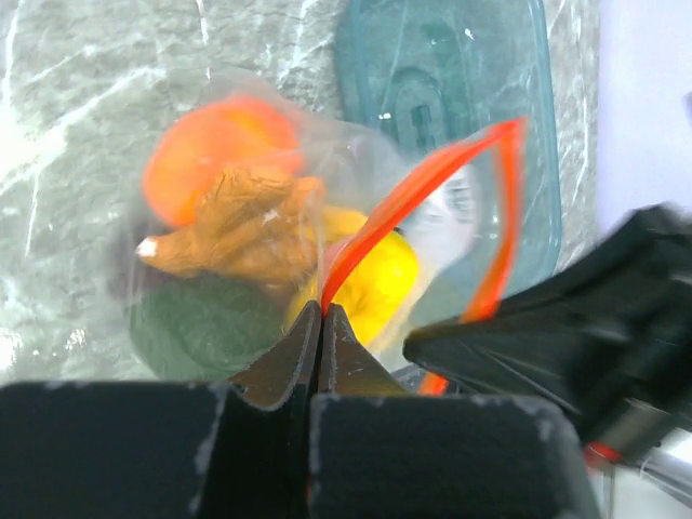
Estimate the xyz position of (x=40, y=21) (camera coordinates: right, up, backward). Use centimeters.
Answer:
(-19.9, 15.8, -27.5)

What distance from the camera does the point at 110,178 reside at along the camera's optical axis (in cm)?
30.7

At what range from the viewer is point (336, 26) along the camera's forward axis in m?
0.390

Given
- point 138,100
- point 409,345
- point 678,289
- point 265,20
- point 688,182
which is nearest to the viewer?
point 678,289

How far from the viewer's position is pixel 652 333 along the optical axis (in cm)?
15.0

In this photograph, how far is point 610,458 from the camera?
0.174 meters

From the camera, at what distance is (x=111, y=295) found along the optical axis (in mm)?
317

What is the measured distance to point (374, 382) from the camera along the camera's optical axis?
81 millimetres

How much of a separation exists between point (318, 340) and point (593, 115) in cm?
70.9

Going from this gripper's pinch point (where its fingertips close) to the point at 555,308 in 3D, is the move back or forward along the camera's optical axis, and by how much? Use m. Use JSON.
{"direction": "forward", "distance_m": 0.027}

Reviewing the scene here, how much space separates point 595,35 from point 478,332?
25.68 inches

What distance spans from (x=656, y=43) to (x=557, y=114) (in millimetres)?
190

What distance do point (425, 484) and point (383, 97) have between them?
440 mm

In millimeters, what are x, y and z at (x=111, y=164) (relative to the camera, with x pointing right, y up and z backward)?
(-170, 71, -306)

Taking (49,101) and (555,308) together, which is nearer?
(555,308)

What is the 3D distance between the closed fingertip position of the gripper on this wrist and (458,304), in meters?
0.400

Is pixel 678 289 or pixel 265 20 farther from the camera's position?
pixel 265 20

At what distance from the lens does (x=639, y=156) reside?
66.0 centimetres

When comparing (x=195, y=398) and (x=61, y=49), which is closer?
(x=195, y=398)

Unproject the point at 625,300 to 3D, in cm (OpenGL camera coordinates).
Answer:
(10.3, -1.4, -15.3)

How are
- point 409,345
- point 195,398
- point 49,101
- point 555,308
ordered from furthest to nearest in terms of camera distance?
point 49,101 → point 409,345 → point 555,308 → point 195,398

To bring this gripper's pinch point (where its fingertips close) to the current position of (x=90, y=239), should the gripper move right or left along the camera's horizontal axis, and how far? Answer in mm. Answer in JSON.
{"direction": "left", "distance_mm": 179}

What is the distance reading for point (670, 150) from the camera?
2.048 ft

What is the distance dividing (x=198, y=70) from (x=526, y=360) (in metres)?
0.311

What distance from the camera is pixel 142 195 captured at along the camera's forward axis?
0.319 metres

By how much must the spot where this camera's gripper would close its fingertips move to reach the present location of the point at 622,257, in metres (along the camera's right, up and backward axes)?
(0.116, 0.019, -0.017)

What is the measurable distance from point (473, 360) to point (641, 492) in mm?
775
